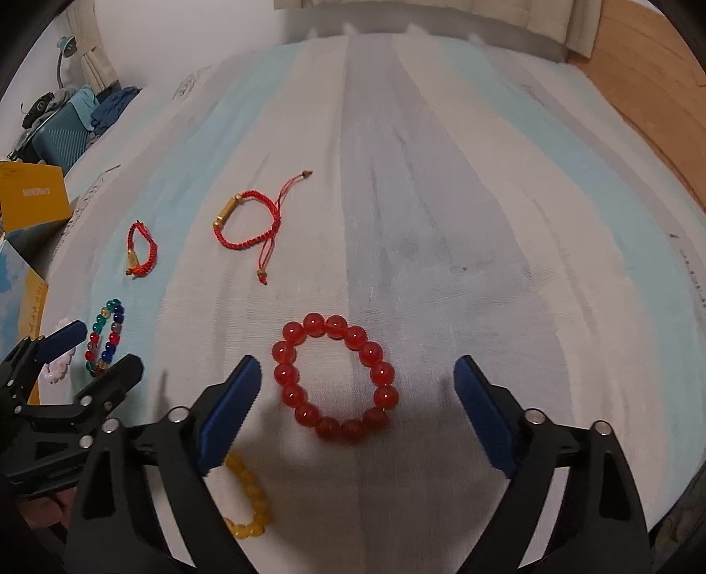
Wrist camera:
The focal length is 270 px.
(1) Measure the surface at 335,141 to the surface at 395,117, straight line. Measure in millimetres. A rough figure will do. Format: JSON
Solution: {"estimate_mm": 109}
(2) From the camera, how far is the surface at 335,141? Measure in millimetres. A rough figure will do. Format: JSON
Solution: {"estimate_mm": 282}
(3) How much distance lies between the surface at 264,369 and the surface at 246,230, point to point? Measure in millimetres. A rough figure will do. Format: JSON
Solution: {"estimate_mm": 116}
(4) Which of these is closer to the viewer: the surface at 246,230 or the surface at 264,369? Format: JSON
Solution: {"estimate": "surface at 264,369"}
